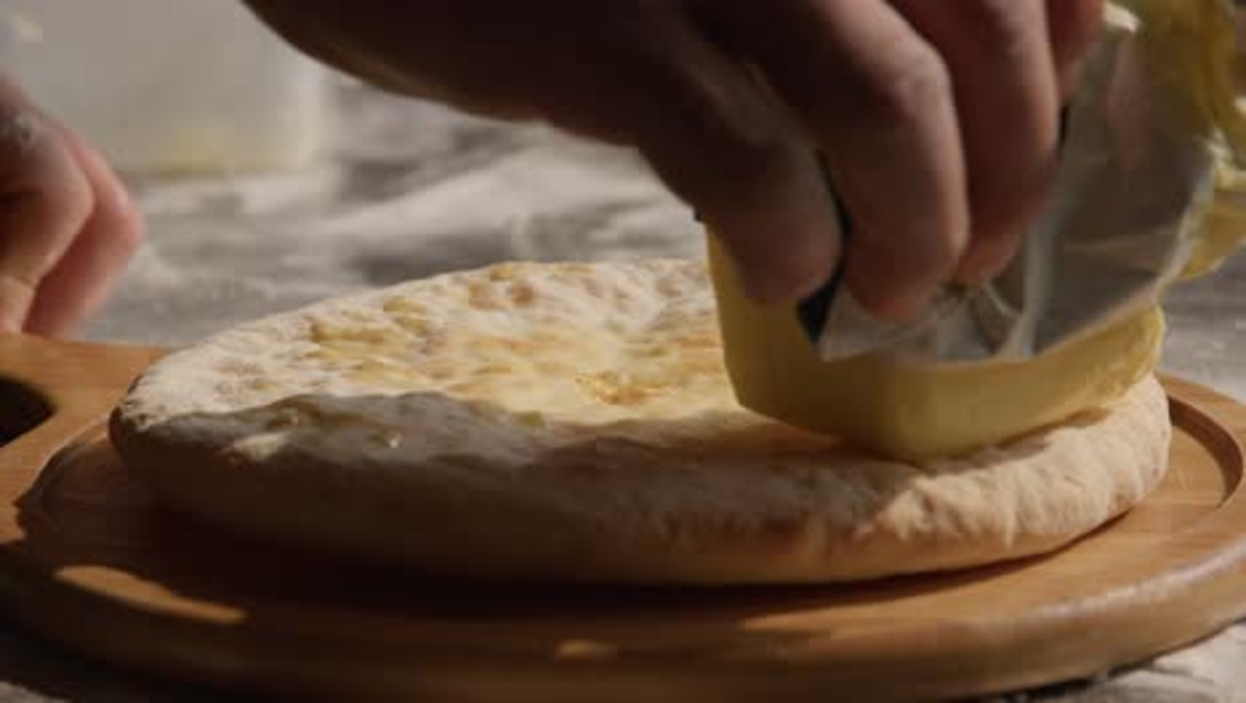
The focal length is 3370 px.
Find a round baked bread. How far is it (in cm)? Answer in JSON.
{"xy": [584, 446], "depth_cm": 72.1}
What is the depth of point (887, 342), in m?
0.700
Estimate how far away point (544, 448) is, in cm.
71.9
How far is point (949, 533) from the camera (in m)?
0.696
